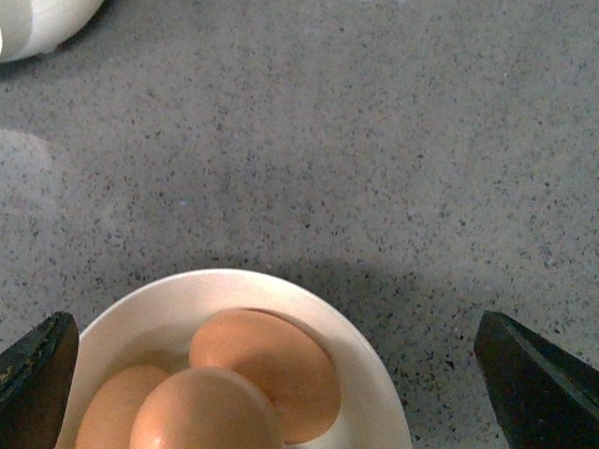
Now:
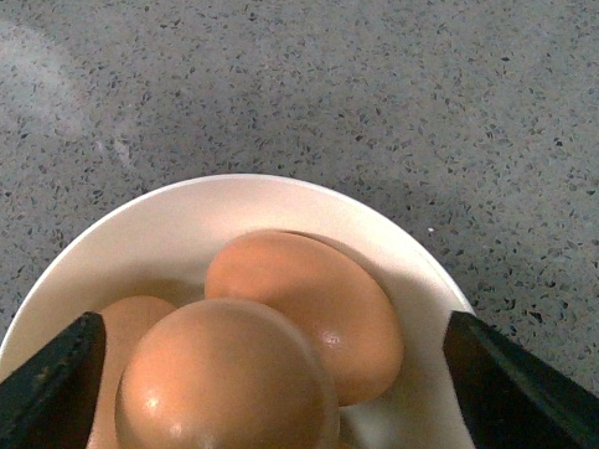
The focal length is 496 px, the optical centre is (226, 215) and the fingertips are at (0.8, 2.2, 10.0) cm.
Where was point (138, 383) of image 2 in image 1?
[144, 431]
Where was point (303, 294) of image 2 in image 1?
[263, 361]
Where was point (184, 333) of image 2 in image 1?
[174, 394]
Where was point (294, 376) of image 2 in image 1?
[252, 422]
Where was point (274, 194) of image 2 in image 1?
[242, 282]
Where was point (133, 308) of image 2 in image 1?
[134, 375]
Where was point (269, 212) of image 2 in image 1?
[238, 295]
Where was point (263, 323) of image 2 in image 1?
[232, 386]
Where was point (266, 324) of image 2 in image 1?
[233, 386]
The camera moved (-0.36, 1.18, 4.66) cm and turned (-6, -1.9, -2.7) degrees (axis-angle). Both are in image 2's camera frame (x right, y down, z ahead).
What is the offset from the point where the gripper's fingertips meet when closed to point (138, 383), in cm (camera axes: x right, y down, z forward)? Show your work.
Same point in image 1: (144, 431)
Lens distortion: small, but the point shifts too little to triangulate reliably
Estimated depth ≈ 8.2 cm
Right of the camera = (x − centre x) × depth / focal length = (138 − 226) × 8.2 / 496 = -1.5 cm
Down from the camera = (y − centre y) × depth / focal length = (383 − 215) × 8.2 / 496 = 2.8 cm
From the fingertips = (right, down, depth) − fingertips = (-1.5, 2.8, 8.2) − (0.8, 2.2, 10.0) = (-2.3, 0.6, -1.8) cm
If I closed now, would that point be between the fingertips? maybe
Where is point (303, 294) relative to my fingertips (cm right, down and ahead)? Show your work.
Same point in image 1: (263, 361)
Lens distortion: small
Corrected for the turn = (263, 361) rotated by (6, 1.9, 2.7) degrees = (273, 308)
Parallax in x = 273 − 303 = -30 px
Pixels from centre = 273 − 226 = 47 px
Depth = (focal length × move right − pixels from centre × move ahead) / parallax = (496 × (-0.36) − 47 × 4.66) / (-30) = (-178.56 − 219.02) / (-30) = -397.58 / (-30) = 13.3 cm
Right of the camera = (x − centre x) × depth / focal length = (303 − 226) × 13.3 / 496 = 2.1 cm
Down from the camera = (y − centre y) × depth / focal length = (294 − 215) × 13.3 / 496 = 2.1 cm
From the fingertips = (right, down, depth) − fingertips = (2.1, 2.1, 13.3) − (0.8, 2.2, 10.0) = (1.3, -0.1, 3.3) cm
If I closed now, would that point be between the fingertips? no
